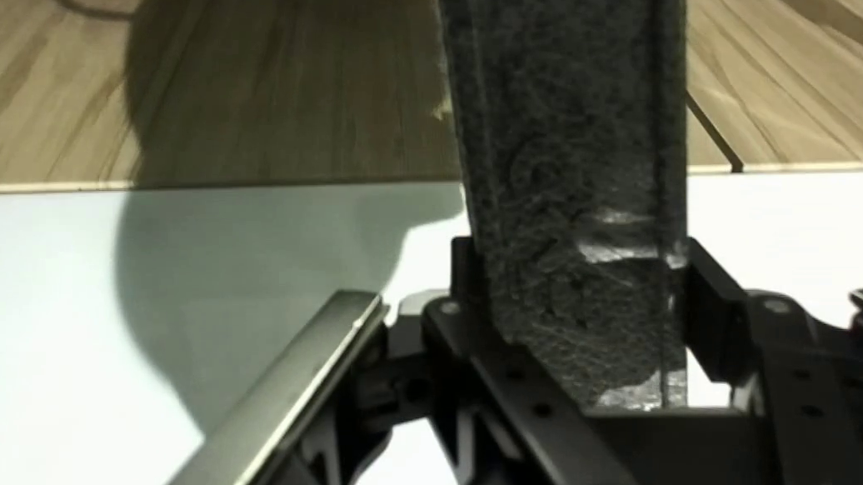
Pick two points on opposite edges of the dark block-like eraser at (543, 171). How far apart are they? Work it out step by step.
Actual span ≈ 5.3 cm
Edges: (464, 181), (686, 154)
Span in the image = √((686 - 464)² + (181 - 154)²) = 224 px
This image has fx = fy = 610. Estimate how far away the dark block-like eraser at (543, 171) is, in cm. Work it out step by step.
Depth = focal length · actual span / span in the image = 610 · 5.3 / 224 = 14.4 cm
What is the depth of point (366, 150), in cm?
45.1
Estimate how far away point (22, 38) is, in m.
0.530
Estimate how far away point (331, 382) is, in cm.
9.9
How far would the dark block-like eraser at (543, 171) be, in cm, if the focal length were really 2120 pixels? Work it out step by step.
Depth = focal length · actual span / span in the image = 2120 · 5.3 / 224 = 50.2 cm
